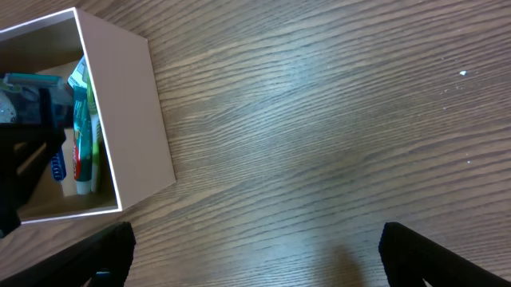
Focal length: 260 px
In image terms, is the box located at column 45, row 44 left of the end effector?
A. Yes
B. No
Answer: A
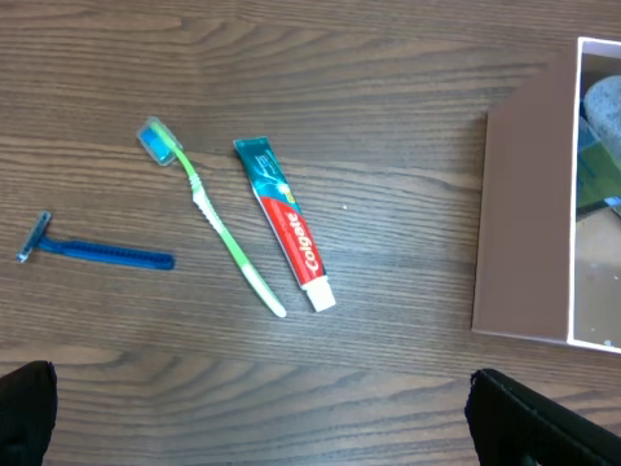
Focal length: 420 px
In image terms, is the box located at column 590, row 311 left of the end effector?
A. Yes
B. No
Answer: B
